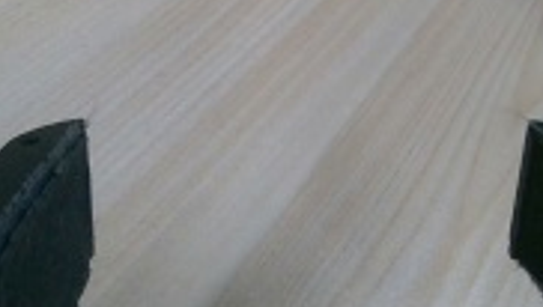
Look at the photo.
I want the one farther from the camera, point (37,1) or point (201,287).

Point (37,1).

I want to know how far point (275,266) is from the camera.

About 0.141 metres.

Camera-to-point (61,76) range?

About 0.148 metres.

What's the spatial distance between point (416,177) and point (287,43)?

About 0.050 metres.

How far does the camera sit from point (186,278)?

About 0.133 metres.

